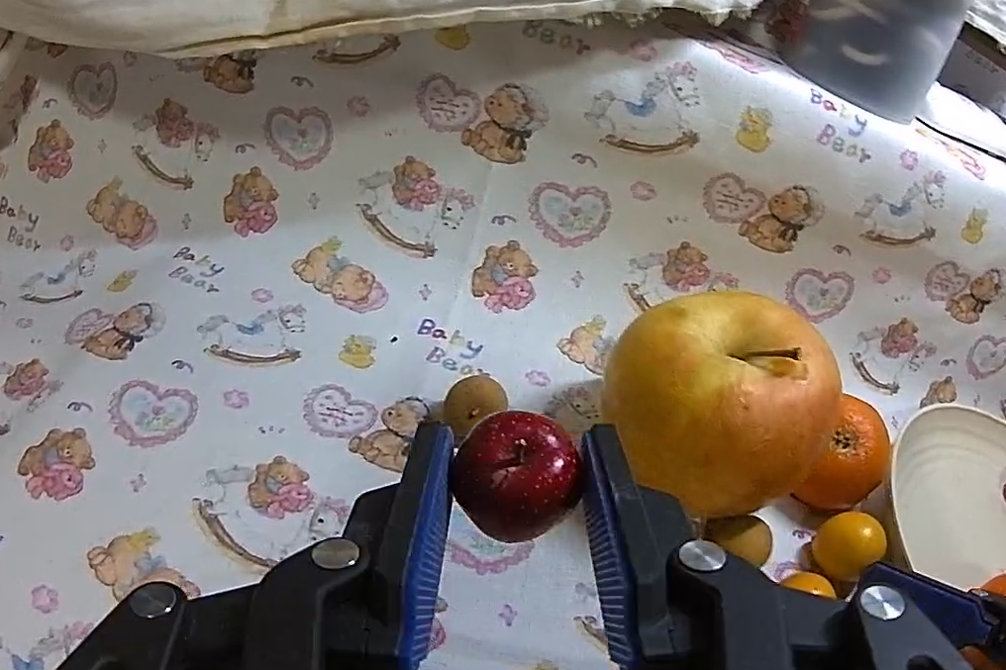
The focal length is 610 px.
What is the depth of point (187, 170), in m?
0.277
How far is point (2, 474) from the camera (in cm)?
15.5
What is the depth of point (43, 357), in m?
0.209
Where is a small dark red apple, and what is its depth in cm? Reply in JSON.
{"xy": [518, 486], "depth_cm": 10.7}
